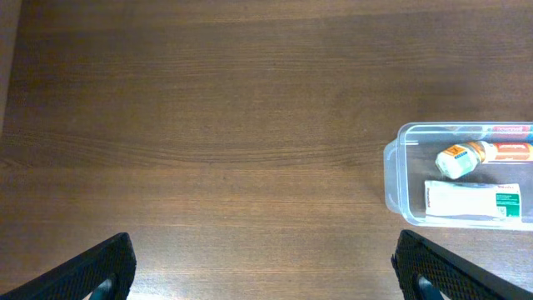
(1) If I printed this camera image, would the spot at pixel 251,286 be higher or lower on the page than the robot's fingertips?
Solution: In the camera image, the spot at pixel 251,286 appears lower than the robot's fingertips.
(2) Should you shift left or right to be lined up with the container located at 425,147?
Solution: For the container located at 425,147, it's right.
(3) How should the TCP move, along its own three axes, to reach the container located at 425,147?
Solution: You'd move 0.259 meters to the right, 0.118 meters down and 0.331 meters forward.
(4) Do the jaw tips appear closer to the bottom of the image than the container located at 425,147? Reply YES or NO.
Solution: YES.
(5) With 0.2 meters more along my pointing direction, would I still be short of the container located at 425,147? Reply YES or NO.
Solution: YES.
